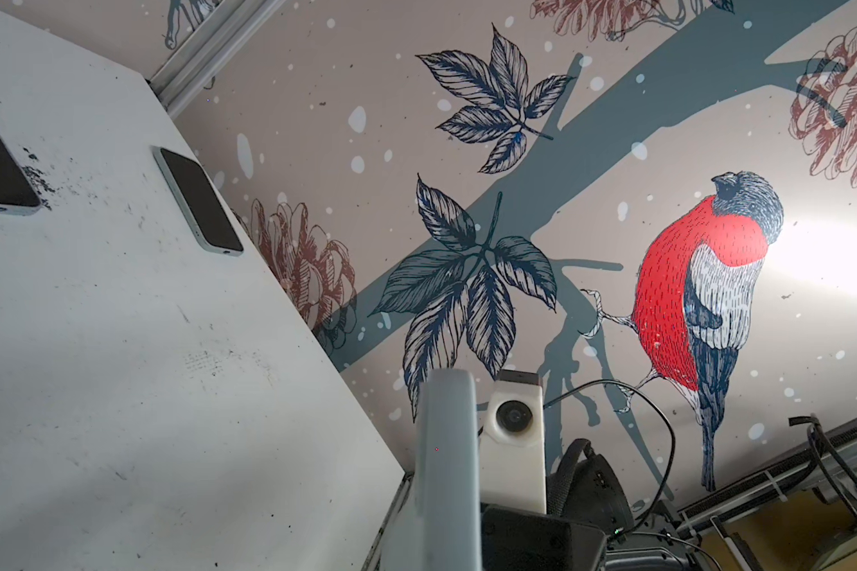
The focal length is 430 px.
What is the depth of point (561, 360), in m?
0.688
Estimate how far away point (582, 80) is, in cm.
59.8
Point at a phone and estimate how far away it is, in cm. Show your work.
Pixel: (206, 213)
Opposite edges: (174, 152), (227, 254)
Span in pixels = sqrt((227 - 174)^2 + (254 - 152)^2) = 115 px
True span ≈ 15.4 cm
Distance from the camera = focal length * true span / span in pixels = 430 * 15.4 / 115 = 57.6 cm
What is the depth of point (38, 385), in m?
0.315
